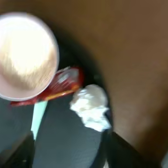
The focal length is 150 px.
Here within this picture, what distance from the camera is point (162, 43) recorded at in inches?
10.36

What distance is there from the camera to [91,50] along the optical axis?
0.260 m

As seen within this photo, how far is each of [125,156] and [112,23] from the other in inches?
9.20

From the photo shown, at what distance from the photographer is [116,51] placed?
0.858 ft

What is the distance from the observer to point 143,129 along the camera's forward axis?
27.6 cm

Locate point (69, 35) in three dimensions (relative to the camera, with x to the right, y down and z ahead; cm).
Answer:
(-2.5, -8.2, 25.7)

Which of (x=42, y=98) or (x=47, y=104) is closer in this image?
(x=42, y=98)

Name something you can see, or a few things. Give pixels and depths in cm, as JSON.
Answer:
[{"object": "bowl", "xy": [18, 56], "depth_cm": 24.3}]

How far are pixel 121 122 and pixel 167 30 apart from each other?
17.3 centimetres

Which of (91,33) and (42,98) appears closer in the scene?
(42,98)

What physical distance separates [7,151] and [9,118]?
230mm

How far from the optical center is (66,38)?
0.240 m

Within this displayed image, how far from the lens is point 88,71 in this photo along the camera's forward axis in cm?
24.8

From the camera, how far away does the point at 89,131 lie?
0.271 metres

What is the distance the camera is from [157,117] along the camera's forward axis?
274 mm

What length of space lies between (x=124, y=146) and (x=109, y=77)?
198mm

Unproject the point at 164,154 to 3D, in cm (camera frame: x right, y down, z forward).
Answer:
(14.2, 12.4, 28.1)

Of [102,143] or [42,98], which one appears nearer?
[42,98]
